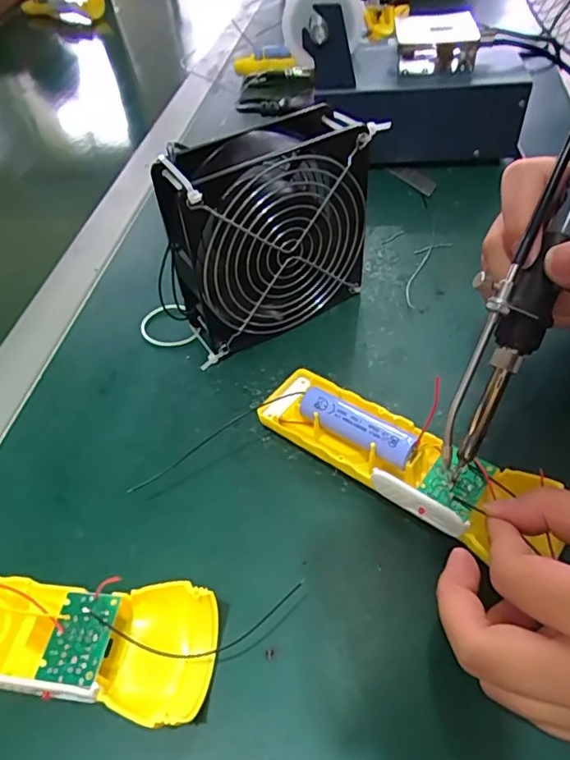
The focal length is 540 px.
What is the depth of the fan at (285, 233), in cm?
33.8
